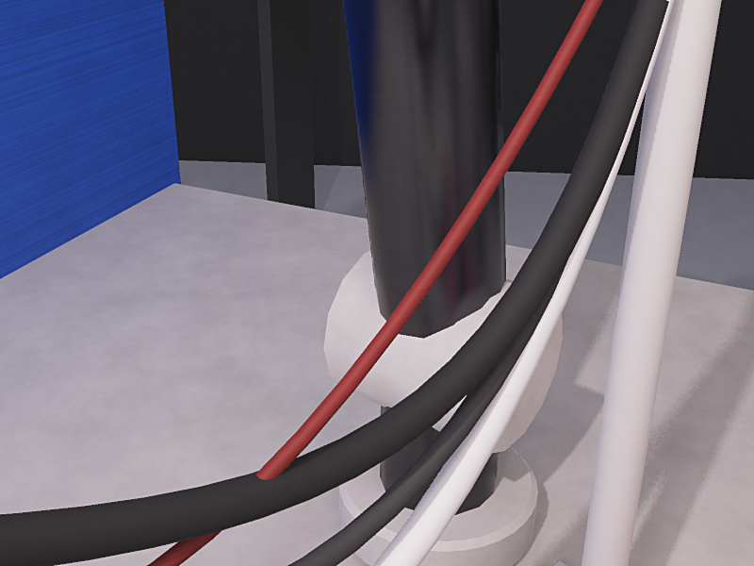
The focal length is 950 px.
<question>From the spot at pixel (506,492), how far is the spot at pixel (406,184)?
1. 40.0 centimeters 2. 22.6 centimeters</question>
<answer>2</answer>
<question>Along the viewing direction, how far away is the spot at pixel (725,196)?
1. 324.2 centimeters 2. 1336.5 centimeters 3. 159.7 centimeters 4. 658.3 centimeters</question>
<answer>1</answer>
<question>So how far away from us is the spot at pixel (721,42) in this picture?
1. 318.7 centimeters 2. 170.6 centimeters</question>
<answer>1</answer>
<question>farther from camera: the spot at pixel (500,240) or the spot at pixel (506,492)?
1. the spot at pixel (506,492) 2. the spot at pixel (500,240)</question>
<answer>1</answer>
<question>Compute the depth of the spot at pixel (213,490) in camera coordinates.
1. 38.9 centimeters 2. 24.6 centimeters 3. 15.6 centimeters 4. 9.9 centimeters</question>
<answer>2</answer>
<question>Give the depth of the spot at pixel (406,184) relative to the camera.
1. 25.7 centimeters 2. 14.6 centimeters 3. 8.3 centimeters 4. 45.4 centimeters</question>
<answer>4</answer>
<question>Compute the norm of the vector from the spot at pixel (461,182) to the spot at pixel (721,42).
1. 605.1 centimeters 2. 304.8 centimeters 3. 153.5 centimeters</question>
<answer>2</answer>
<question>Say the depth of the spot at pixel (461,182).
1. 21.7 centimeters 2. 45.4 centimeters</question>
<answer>2</answer>
